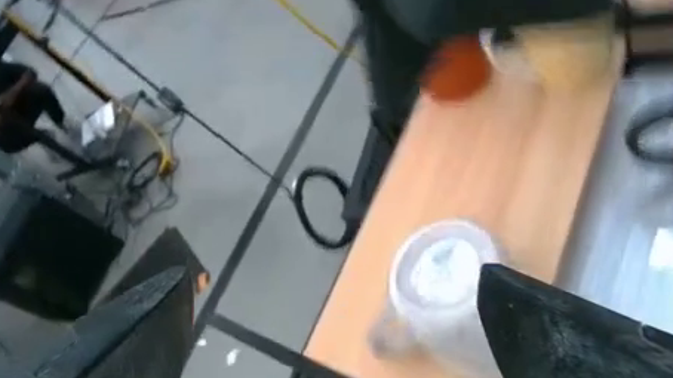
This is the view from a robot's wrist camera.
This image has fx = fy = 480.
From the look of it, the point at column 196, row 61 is 309 centimeters from the camera.
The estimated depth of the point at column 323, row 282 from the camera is 163 centimeters.
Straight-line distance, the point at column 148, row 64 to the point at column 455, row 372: 352 centimeters.
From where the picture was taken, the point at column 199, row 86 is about 287 centimeters away.
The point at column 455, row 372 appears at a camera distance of 39 centimeters.
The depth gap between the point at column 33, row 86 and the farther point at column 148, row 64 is 86 centimeters.
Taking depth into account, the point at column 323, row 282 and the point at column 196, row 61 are 205 centimeters apart.
